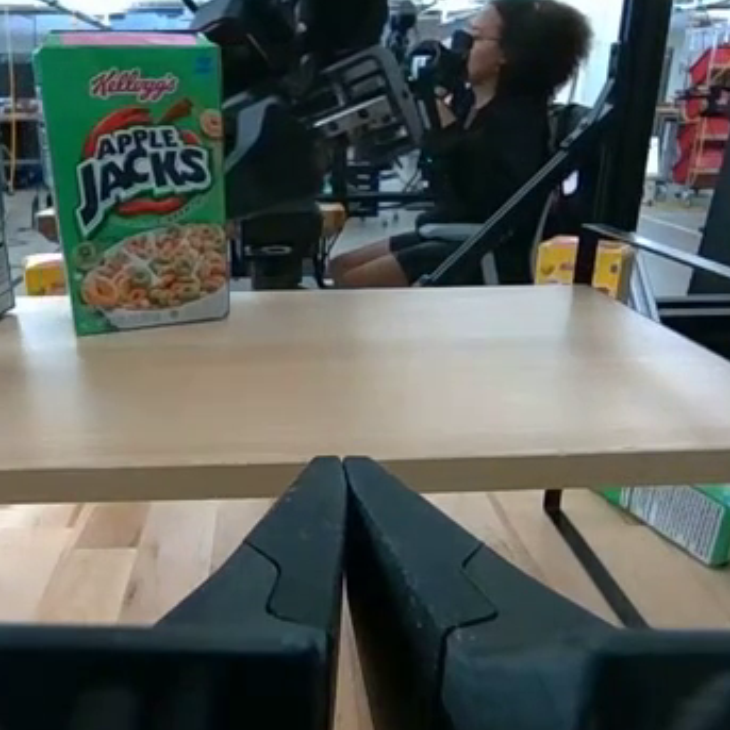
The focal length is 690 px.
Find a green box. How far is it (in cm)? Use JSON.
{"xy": [126, 84], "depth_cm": 27.3}
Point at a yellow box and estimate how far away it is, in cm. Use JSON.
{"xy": [558, 250], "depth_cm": 63.4}
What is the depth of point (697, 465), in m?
0.20
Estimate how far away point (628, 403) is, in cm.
23.2
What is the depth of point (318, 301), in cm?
35.4
